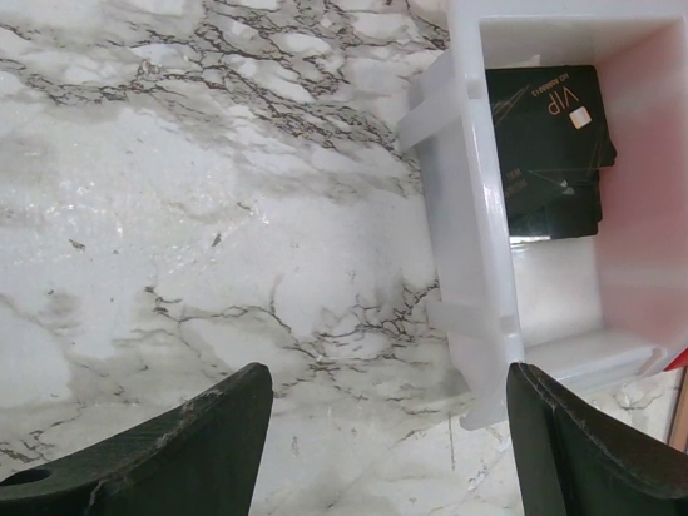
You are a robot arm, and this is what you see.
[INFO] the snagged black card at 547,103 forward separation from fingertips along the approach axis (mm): 168
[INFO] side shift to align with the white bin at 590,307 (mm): 108 to the right
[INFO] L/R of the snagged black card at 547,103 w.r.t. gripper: right
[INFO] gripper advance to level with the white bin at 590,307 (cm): 11.9
